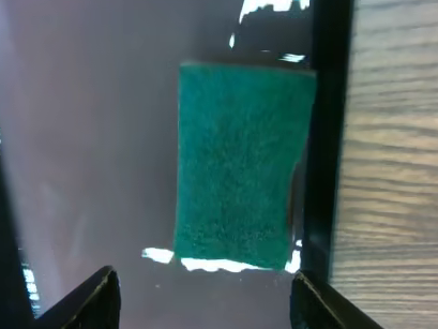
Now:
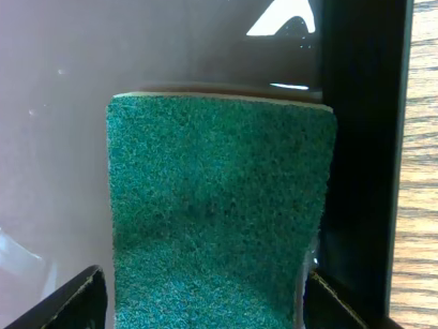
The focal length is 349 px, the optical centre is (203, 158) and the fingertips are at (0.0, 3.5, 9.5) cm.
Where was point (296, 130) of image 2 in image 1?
[290, 91]
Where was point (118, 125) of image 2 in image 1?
[186, 86]
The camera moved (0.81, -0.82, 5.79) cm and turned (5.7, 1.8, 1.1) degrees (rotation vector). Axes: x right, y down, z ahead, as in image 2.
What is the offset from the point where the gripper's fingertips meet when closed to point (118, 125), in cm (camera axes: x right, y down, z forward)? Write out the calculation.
Match in image 1: (186, 86)
Lens distortion: small
Corrected for the turn = (186, 86) rotated by (-5.7, -1.8, -1.1) degrees = (174, 122)
Disparity in x = 174 - 118 = 56 px
Pixels from centre = 174 - 203 = -29 px
Depth = (focal length × move right - pixels from centre × move ahead) / disparity = (349 × 0.81 - (-29) × 5.79) / 56 = (282.69 - (-167.91)) / 56 = 450.6 / 56 = 8.0 cm
Right of the camera = (x - centre x) × depth / focal length = (118 - 203) × 8.0 / 349 = -1.9 cm
Down from the camera = (y - centre y) × depth / focal length = (125 - 158) × 8.0 / 349 = -0.8 cm
From the fingertips = (right, down, depth) - fingertips = (-1.9, -0.8, 8.0) - (0.0, 3.5, 9.5) = (-1.9, -4.3, -1.5) cm
If I closed now, would that point be between the fingertips? no
